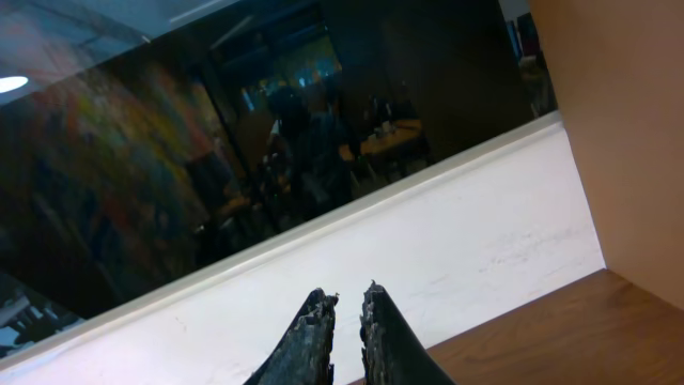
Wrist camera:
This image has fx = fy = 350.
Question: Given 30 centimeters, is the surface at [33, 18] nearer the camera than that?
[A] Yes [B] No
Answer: B

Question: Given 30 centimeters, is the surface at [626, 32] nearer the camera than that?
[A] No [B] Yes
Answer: A

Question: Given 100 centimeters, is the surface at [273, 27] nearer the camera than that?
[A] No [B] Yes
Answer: B

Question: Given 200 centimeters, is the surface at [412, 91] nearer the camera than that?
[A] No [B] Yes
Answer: B

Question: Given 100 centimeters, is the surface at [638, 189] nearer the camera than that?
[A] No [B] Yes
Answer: B

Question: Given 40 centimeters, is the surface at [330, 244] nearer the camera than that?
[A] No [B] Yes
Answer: A

